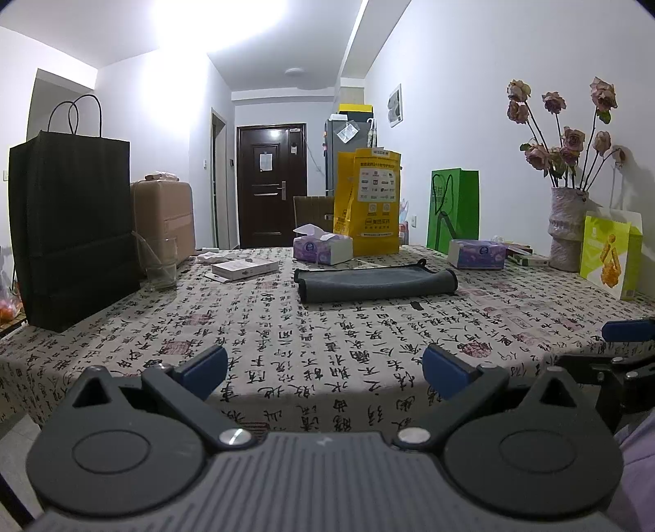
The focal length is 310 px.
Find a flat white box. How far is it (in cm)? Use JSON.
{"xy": [245, 268], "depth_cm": 66.0}
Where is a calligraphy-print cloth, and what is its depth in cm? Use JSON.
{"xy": [310, 326], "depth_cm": 42.1}
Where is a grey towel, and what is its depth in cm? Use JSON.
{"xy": [374, 281], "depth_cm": 57.0}
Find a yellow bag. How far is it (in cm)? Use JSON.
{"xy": [370, 204], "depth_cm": 82.8}
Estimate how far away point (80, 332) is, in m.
0.36
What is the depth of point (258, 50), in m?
2.89
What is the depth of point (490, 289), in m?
0.56
